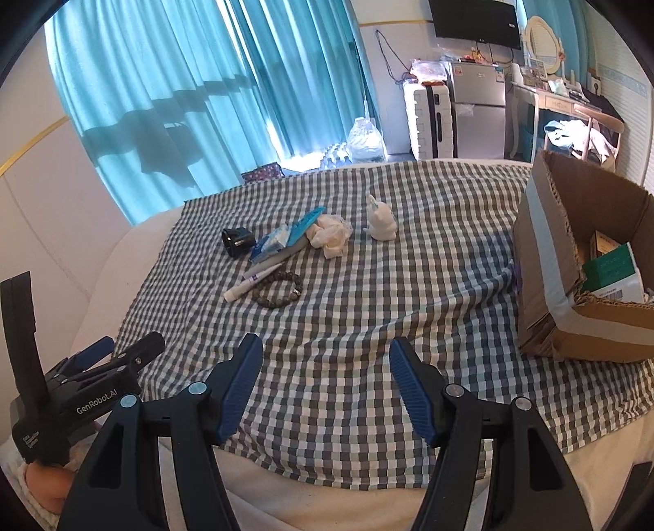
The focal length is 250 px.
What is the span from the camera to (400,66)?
134.8 cm

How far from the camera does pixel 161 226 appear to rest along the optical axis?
2.135 feet

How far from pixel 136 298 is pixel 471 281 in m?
0.677

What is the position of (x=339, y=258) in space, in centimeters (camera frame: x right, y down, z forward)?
(2.0, -2.5, 39.7)

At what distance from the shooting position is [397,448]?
0.203m

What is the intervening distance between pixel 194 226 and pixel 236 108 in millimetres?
1447

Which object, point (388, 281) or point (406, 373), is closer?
point (406, 373)

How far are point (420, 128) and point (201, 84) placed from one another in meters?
1.449

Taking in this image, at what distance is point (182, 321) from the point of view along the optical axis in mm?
399

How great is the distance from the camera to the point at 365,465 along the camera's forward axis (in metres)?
0.199

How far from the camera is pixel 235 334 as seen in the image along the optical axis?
351 millimetres

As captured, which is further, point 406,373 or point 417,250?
point 417,250

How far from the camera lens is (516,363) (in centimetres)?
21.5

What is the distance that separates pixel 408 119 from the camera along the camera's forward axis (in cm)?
155.1

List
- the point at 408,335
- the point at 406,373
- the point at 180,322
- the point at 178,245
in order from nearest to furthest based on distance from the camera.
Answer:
the point at 406,373 → the point at 408,335 → the point at 180,322 → the point at 178,245

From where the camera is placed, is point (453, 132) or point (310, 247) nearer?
point (310, 247)

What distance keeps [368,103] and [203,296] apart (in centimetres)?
196.5

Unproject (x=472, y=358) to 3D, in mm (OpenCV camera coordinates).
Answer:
(165, 95, 240)

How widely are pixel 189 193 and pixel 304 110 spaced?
4.366 ft

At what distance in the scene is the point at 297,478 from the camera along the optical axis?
0.677 ft

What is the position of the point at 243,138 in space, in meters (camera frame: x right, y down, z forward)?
(-0.625, -1.016, 1.618)

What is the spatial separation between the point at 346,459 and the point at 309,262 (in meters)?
0.292

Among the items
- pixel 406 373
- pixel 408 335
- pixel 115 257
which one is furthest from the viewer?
pixel 115 257
